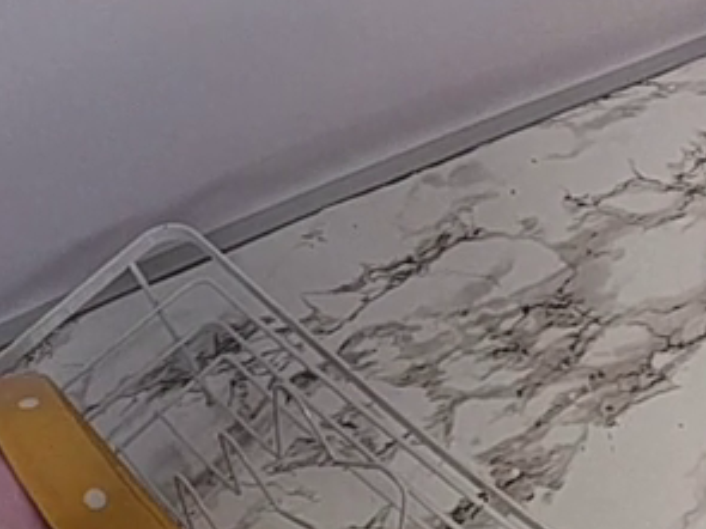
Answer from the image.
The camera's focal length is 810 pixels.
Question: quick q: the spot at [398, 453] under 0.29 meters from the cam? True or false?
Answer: False.

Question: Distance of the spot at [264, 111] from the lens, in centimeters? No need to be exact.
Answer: Around 51 centimeters.

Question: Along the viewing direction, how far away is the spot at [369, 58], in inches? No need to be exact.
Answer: Around 20 inches.

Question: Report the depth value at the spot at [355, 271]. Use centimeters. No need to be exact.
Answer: Around 51 centimeters.

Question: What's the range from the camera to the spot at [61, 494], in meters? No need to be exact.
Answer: Around 0.22 meters.

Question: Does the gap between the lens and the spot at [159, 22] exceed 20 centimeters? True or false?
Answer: True.

